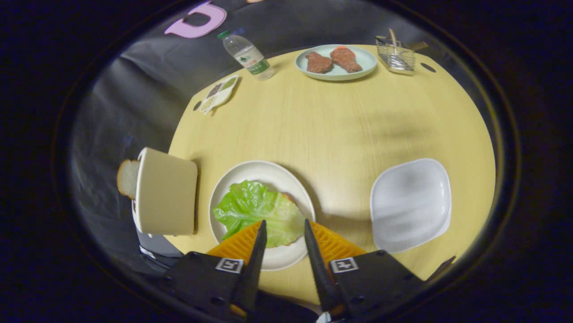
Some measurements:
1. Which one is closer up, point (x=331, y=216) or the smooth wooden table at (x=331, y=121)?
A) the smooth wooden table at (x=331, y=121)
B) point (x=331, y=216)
B
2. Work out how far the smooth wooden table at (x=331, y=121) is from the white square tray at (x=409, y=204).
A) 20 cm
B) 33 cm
A
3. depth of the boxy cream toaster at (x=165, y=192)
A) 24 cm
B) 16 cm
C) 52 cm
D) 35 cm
A
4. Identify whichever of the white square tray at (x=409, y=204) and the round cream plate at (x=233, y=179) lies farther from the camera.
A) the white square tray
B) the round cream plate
B
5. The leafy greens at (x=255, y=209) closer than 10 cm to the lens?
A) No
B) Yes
A
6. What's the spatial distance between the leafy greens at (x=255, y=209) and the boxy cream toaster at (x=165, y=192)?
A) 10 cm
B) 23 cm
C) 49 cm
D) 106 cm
B
